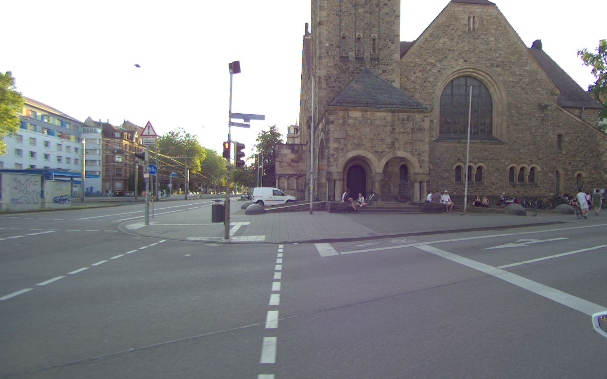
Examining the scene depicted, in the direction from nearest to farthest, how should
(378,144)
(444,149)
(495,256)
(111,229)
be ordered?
(495,256), (111,229), (378,144), (444,149)

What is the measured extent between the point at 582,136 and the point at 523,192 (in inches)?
356

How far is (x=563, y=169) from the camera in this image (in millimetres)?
31023

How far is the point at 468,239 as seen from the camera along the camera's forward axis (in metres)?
9.72

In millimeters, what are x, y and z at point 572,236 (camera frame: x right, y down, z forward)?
(8864, 1434, 10341)

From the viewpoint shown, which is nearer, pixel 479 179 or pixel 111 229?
pixel 111 229

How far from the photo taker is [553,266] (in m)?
6.30

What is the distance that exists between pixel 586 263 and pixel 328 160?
1508 cm

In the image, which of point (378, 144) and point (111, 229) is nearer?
point (111, 229)

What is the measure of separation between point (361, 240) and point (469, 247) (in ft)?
9.96

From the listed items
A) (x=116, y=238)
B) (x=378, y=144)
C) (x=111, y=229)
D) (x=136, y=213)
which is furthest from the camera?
(x=378, y=144)

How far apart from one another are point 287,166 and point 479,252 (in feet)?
96.8

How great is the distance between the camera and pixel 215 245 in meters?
8.90

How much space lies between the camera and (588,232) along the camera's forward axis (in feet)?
37.4

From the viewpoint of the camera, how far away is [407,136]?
2115 centimetres

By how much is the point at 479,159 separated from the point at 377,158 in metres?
14.0

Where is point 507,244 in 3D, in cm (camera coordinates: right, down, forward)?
(574, 144, 885)

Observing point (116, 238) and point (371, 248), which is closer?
point (371, 248)

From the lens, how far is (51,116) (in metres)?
72.8

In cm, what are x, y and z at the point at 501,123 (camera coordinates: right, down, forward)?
(1847, -625, 2940)

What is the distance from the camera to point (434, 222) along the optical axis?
13.8 m

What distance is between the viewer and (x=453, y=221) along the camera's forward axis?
14720 mm

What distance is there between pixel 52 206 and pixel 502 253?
2467 cm
